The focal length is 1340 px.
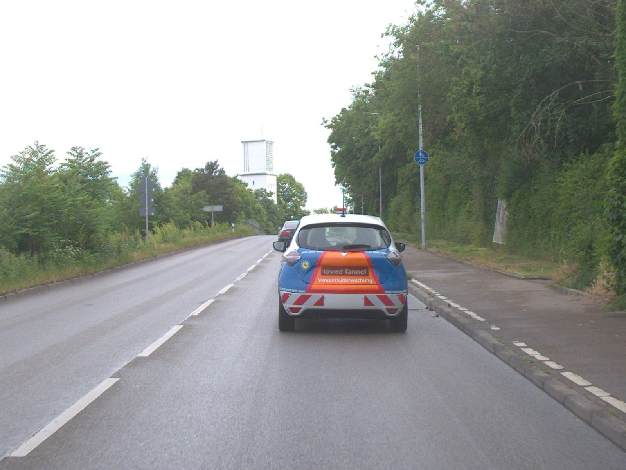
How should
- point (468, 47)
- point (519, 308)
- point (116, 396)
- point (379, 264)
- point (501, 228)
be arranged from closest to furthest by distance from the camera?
1. point (116, 396)
2. point (379, 264)
3. point (519, 308)
4. point (468, 47)
5. point (501, 228)

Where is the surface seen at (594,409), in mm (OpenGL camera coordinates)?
(2129, -1308, -10179)

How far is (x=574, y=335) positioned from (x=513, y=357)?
2021 millimetres

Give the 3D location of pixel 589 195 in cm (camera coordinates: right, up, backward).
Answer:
(635, 90, -3084)

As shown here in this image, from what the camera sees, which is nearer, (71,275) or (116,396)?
(116,396)

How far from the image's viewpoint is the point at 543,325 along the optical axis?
17.3 metres

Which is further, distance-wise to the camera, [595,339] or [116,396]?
[595,339]

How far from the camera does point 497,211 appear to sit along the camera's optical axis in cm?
4712

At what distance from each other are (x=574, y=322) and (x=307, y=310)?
144 inches

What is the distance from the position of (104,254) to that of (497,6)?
13.3 meters

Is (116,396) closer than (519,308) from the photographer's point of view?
Yes

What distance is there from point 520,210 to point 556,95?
7.71 metres

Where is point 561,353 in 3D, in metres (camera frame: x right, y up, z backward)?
(2.61, -1.23, -14.10)

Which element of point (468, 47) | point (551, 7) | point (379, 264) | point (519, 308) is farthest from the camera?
point (468, 47)

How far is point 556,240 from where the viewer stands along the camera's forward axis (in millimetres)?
36521

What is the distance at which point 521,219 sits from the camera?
41.7m

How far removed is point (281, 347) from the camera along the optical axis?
15697 mm

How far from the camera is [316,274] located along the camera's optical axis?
16.7 m

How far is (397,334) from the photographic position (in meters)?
17.0

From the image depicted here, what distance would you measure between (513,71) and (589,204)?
8.02m

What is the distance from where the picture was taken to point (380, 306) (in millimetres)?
16529

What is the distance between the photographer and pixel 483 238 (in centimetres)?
5327

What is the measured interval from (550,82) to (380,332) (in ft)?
66.6
